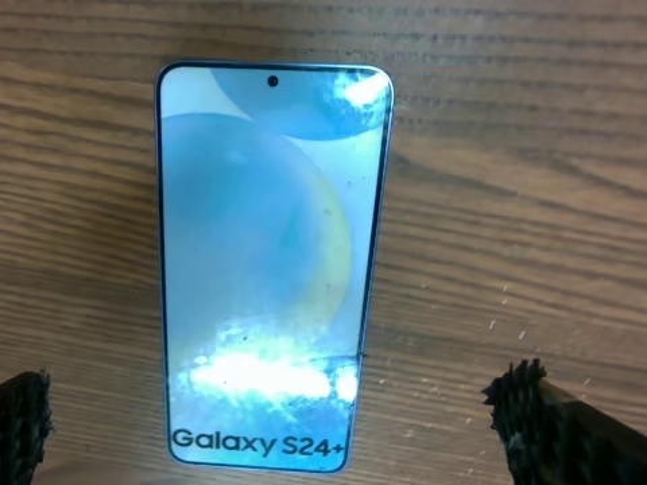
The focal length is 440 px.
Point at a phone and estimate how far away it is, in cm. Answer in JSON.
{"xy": [275, 128], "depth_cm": 14.2}
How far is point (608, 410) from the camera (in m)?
0.177
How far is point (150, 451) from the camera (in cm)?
19.3
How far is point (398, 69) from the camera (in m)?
0.143
